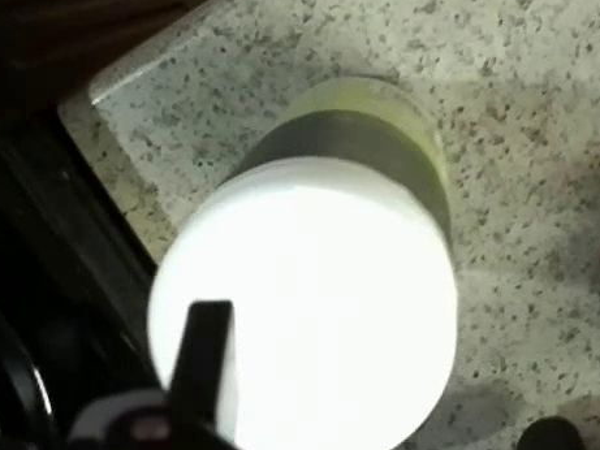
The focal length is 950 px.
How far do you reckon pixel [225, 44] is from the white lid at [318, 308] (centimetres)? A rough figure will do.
23
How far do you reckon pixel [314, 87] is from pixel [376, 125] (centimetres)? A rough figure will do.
12
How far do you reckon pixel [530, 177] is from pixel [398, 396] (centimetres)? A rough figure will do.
22
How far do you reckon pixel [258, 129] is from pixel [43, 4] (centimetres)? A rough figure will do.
16
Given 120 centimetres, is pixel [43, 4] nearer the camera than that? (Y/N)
Y
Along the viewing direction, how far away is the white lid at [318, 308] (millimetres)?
252
